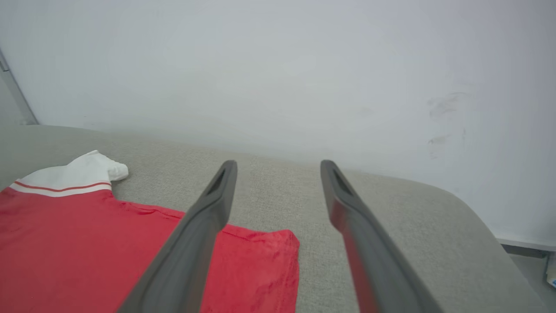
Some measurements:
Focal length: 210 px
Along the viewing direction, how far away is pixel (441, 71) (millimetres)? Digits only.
471
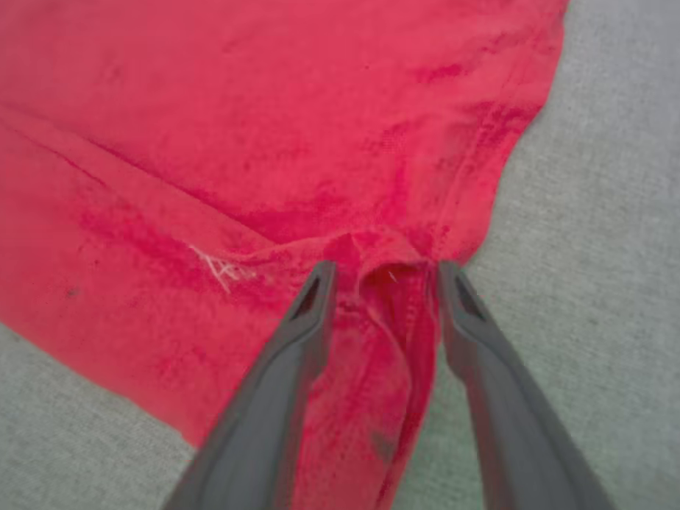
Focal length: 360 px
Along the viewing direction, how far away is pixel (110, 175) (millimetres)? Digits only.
153
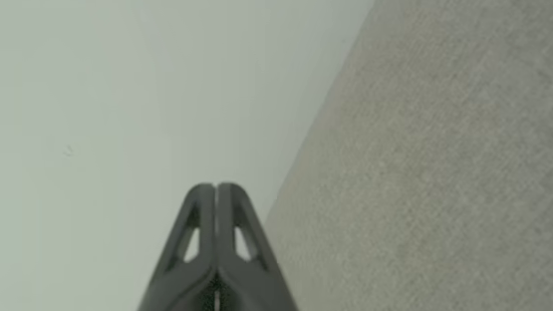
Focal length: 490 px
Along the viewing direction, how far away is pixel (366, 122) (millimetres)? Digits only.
346
